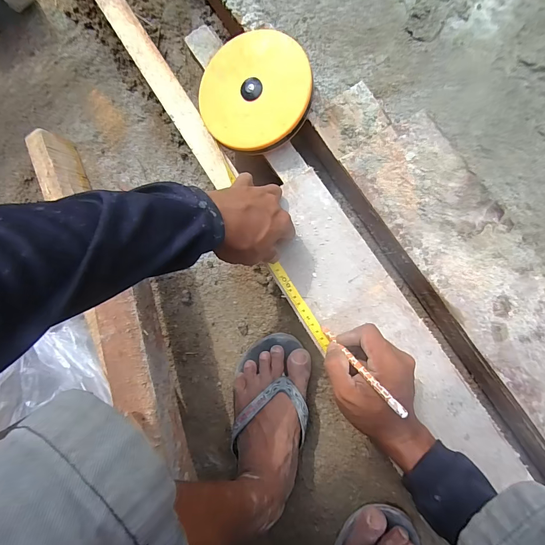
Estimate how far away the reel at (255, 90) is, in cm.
39.2
